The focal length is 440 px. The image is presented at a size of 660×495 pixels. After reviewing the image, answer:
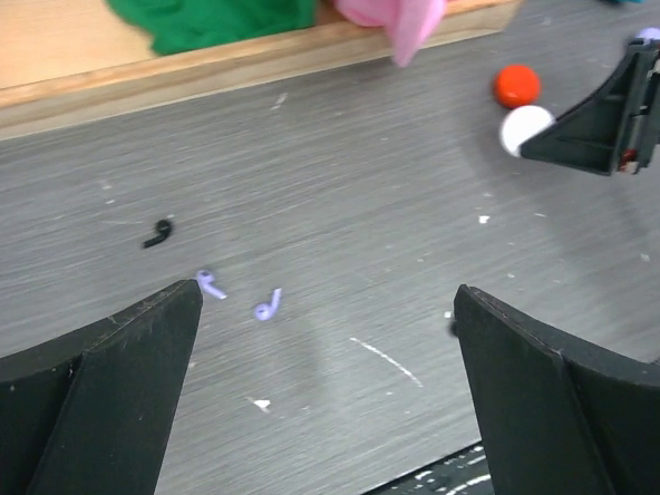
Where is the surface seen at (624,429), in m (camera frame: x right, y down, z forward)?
(0.043, 0.027, 0.063)

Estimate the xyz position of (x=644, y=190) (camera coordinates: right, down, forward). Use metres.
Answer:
(0.352, -0.064, 0.480)

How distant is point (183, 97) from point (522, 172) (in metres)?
0.357

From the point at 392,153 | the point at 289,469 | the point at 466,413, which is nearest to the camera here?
the point at 289,469

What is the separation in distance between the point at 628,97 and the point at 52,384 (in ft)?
1.310

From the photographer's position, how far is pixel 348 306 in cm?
40.8

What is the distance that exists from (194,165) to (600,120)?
358 millimetres

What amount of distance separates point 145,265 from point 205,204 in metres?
0.077

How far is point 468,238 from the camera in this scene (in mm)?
439

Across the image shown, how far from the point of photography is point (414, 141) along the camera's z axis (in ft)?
1.490

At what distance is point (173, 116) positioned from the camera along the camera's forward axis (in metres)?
0.424

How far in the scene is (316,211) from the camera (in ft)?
1.388

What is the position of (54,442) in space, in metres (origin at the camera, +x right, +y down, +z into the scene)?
(-0.046, 0.032, 0.072)

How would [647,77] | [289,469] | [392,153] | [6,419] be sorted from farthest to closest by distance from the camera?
[392,153]
[289,469]
[647,77]
[6,419]

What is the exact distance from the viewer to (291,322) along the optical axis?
397 millimetres

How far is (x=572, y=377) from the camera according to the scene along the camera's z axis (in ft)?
0.254

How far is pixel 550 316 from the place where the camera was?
0.432 metres

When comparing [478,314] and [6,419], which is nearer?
[6,419]

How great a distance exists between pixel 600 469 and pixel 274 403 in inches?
13.32

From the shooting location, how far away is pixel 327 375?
0.392 meters

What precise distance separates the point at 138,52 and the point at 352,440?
0.421 meters

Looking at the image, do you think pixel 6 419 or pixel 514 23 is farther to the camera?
pixel 514 23

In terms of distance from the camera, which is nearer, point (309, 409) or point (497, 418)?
point (497, 418)
